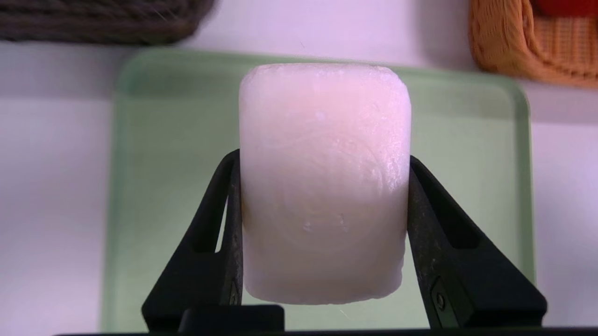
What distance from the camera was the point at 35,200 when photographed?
0.24 m

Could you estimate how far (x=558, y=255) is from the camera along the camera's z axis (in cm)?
30.8

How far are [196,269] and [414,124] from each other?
268mm

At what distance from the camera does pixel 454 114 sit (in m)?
0.30

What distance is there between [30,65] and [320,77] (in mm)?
276

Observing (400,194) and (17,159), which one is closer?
(400,194)

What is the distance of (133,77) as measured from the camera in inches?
10.03

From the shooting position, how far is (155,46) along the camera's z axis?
0.26 m

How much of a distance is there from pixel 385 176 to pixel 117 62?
0.26 metres

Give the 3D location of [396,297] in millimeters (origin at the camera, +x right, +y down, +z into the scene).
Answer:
(91, 118, 277)

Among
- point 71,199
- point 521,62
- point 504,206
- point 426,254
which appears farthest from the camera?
point 504,206

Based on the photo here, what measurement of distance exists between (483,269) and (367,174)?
0.151 ft

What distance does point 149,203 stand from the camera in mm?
252

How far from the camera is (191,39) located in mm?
271

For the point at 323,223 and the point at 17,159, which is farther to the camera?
the point at 17,159

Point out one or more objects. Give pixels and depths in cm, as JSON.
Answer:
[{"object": "pale pinkish-white soap bar", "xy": [324, 182], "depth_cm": 10.9}, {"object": "green tray", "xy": [154, 140], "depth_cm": 25.7}]

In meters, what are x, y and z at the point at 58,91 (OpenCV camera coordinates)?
(-0.201, -0.066, 0.250)

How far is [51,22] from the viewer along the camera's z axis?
0.531 feet
